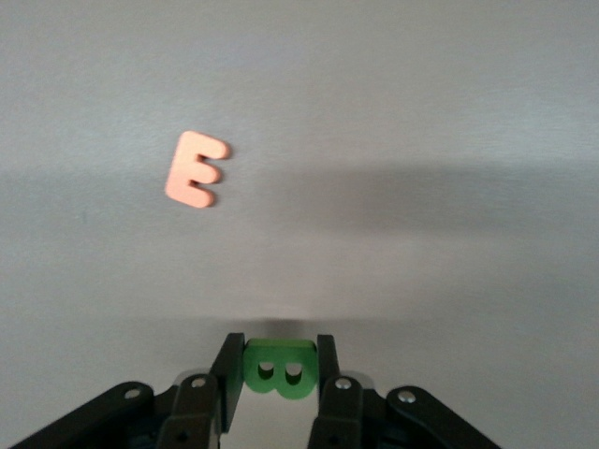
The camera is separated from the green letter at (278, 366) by 0.151 m.
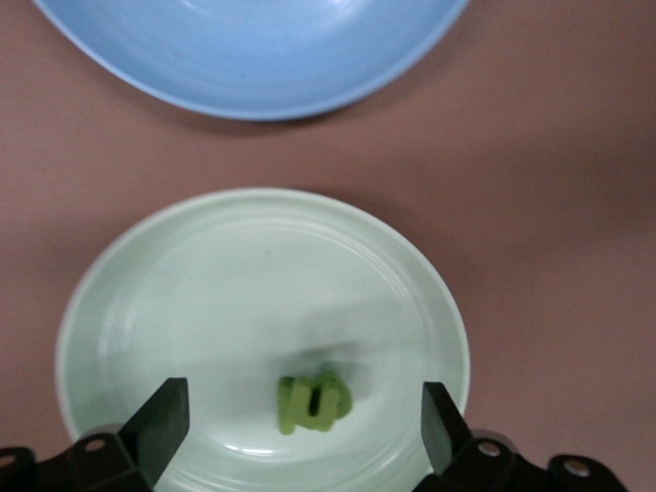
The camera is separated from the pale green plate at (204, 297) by 0.199 m.
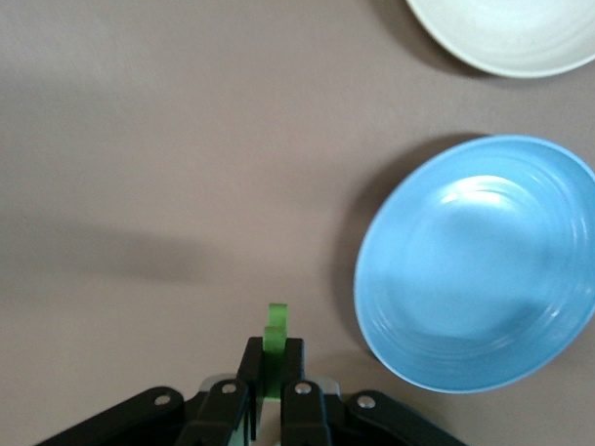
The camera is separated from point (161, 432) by 0.104 m.
